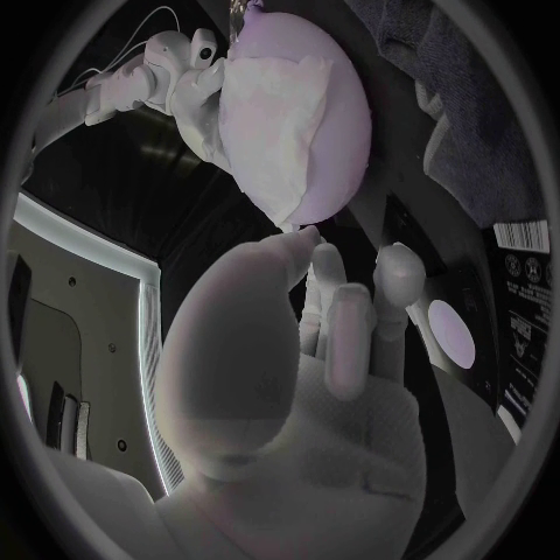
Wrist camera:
What is the distance between the camera and point 175,180? Give it in cm.
Around 100.2 cm.
What is the distance between the camera and point 151,317? Give it in cm.
Around 112.7 cm.
What is the distance between the camera and point 183,154? Give it in cm.
Around 91.5 cm.
What is the distance between the camera and point 329,147? Give it in cm.
Around 11.0 cm.
What is the distance between the camera and point 156,156? Give it in cm.
Around 79.7 cm.
What is the distance between the camera and point 372,173? Give it in cm.
Around 18.1 cm.
Distance of point 219,177 from the lens? Give it in cm.
I'd estimate 111.8 cm.
Kindly provide the distance between point 175,180 and point 151,317. Give it in cm.
98.5 cm
